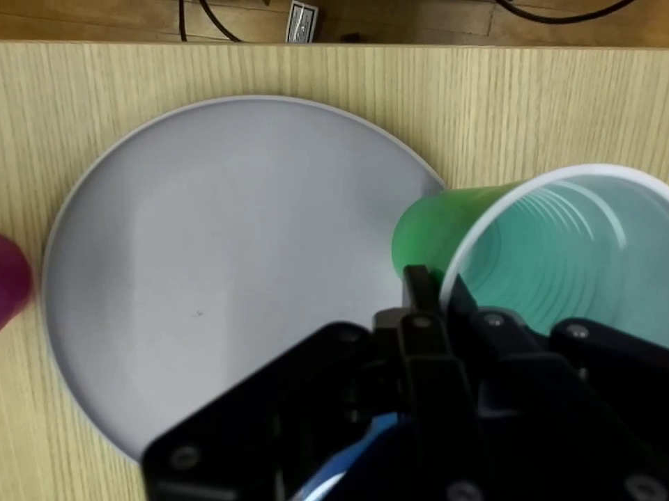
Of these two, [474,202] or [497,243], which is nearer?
[474,202]

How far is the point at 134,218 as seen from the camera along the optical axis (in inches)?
12.01

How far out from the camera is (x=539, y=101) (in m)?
0.291

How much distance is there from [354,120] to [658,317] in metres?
0.180

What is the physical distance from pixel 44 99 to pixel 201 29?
2.709ft

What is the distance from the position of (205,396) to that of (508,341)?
0.870 feet

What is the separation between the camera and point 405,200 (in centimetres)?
29.8

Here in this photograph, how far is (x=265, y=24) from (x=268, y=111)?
2.715 ft

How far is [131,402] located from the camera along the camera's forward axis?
1.105 ft

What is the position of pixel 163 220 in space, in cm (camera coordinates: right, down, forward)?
(-10.2, -1.8, 30.6)

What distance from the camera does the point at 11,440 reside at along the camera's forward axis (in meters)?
0.350

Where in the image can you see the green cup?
(444, 223)

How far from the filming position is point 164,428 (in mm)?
343

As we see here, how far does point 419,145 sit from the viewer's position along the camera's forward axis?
0.298 m

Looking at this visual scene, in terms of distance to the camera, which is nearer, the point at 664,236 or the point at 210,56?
the point at 664,236

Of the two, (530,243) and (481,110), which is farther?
(481,110)

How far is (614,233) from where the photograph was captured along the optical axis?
7.32 inches

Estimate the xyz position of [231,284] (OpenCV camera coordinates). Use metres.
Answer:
(-0.064, 0.021, 0.318)
